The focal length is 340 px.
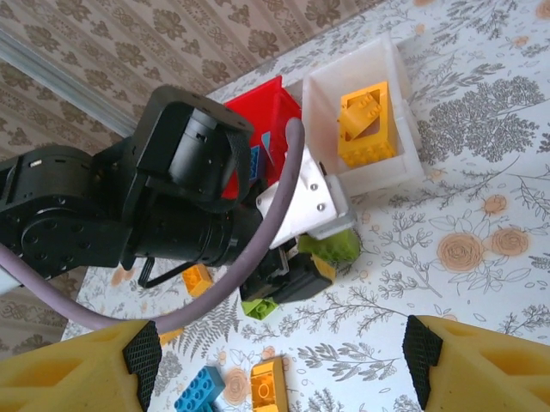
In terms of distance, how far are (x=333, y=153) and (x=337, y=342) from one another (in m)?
0.233

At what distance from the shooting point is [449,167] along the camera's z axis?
1.178ft

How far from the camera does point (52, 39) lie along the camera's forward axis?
0.747m

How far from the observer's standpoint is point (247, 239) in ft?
0.914

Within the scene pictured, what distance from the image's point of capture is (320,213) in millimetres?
257

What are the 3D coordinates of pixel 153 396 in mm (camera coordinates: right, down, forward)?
(-174, 268, 466)

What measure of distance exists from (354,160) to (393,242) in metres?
0.116

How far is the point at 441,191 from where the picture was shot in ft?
1.158

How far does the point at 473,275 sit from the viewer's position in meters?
0.301

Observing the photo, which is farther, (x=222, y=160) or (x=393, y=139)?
(x=393, y=139)

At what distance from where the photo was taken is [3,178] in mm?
202

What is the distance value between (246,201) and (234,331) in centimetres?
20.0

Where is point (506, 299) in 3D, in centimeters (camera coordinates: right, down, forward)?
(19.2, 7.9, 27.8)

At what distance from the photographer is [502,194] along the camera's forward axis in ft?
1.039

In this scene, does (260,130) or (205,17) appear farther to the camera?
(205,17)

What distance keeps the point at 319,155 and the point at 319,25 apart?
373 millimetres

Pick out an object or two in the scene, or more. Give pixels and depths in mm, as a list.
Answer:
- white bin (383,176): 363 mm

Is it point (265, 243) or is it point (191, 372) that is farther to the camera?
point (191, 372)
